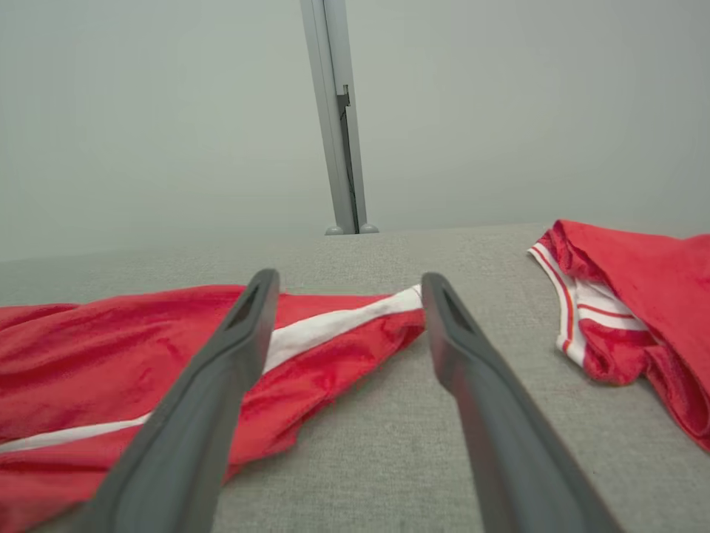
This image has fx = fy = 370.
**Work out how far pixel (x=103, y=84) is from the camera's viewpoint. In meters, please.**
0.650 m

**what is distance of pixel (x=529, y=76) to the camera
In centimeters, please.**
56.5 cm

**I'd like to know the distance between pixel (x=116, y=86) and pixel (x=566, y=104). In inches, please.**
31.0 in

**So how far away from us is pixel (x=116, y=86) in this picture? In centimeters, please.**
64.8 cm

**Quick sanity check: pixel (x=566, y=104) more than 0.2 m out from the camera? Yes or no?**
yes

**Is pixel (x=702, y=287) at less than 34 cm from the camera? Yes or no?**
yes

